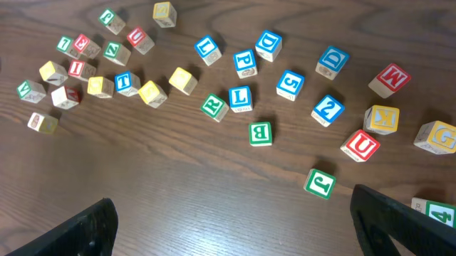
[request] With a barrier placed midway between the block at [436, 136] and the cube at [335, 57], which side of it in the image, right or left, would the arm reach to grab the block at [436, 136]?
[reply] right
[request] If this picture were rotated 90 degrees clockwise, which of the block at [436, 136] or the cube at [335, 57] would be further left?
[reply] the block
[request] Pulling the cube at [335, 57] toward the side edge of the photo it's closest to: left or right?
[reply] right
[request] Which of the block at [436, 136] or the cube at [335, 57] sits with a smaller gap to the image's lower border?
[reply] the block
